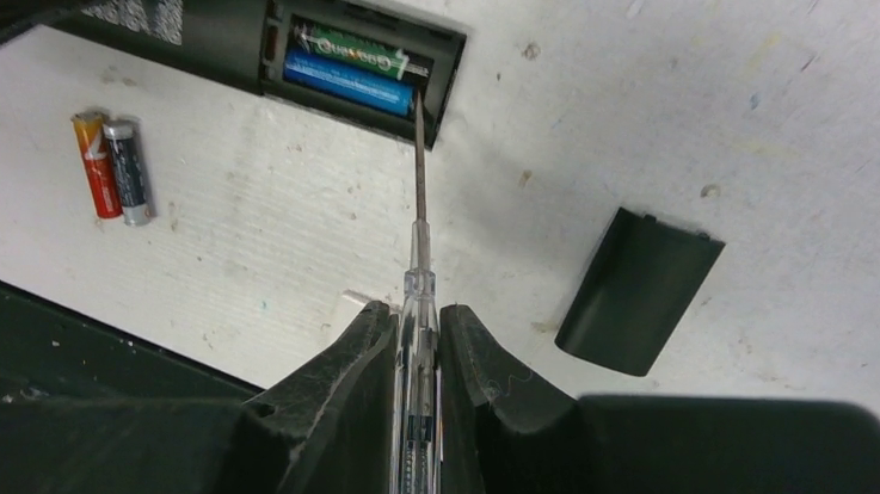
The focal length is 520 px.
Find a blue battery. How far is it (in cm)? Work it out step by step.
Location: (327, 75)
Edges: (285, 62), (410, 102)
Size in the image = sqrt((410 - 285)**2 + (102 - 62)**2) = 131 px
Actual size ~ 4.2 cm
Distance = focal length * actual size / size in the image = 520 * 4.2 / 131 = 16.7 cm
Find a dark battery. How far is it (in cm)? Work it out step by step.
Location: (120, 129)
Edges: (118, 119), (136, 226)
Size in the image = sqrt((136 - 118)**2 + (226 - 119)**2) = 109 px
Actual size ~ 4.4 cm
Distance = focal length * actual size / size in the image = 520 * 4.4 / 109 = 21.0 cm
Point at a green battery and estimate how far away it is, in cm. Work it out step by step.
Location: (376, 57)
Edges: (294, 31), (429, 73)
Size in the image = sqrt((429 - 294)**2 + (73 - 31)**2) = 141 px
Actual size ~ 4.4 cm
Distance = focal length * actual size / size in the image = 520 * 4.4 / 141 = 16.2 cm
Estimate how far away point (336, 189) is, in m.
0.20
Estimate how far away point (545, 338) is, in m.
0.22
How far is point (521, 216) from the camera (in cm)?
19.3
